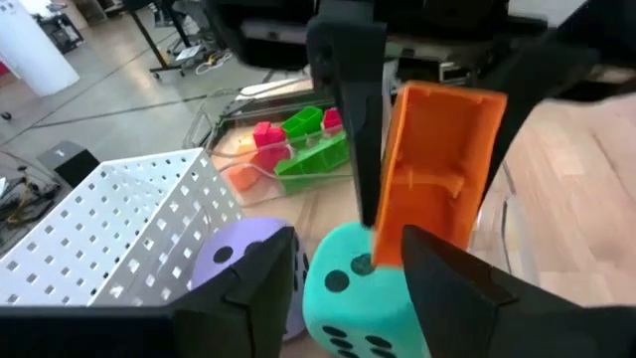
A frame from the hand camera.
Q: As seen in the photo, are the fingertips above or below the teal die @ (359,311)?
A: The fingertips appear above the teal die @ (359,311) in the photo.
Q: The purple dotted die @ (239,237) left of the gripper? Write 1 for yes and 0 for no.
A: 1
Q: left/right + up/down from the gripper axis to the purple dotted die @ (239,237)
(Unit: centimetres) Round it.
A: Move the gripper 8 centimetres to the left and 8 centimetres down.
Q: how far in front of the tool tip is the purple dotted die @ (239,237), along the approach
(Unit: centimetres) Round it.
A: The purple dotted die @ (239,237): 14 centimetres.
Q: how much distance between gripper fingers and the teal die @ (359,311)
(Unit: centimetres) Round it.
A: My estimate: 10 centimetres.
